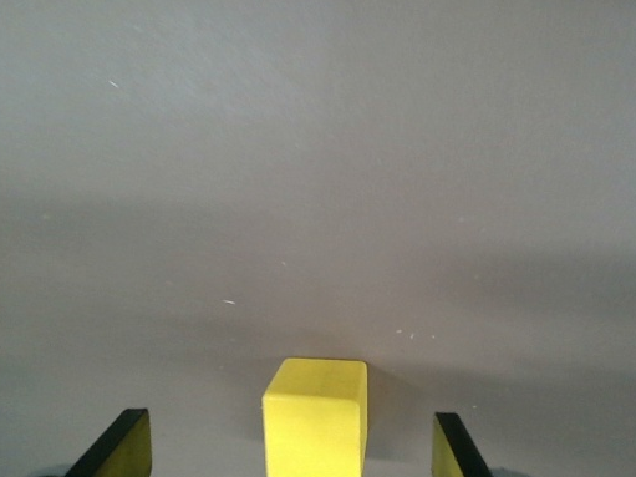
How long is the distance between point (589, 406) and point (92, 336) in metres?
0.302

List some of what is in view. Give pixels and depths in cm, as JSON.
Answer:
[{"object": "yellow block", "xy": [315, 424], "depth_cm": 23.8}, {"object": "table", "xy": [326, 135], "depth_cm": 26.3}]

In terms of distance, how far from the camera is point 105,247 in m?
0.301

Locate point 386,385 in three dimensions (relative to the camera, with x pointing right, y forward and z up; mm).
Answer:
(40, 279, -86)

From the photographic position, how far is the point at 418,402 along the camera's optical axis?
276mm

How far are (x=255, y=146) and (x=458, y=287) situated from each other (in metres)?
0.137

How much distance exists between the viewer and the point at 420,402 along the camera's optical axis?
0.906 feet

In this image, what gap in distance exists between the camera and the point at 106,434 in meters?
0.131

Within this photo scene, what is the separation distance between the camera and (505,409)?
266 millimetres

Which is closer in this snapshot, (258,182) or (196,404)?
(258,182)

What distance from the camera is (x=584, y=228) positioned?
0.244m

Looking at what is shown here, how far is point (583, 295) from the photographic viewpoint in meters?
0.249

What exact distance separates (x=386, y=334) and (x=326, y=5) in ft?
0.593

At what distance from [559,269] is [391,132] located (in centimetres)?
11.4

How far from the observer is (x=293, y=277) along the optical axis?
0.280m

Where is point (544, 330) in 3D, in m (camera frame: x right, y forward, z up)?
(0.122, 0.255, -0.050)

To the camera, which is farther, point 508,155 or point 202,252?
point 202,252
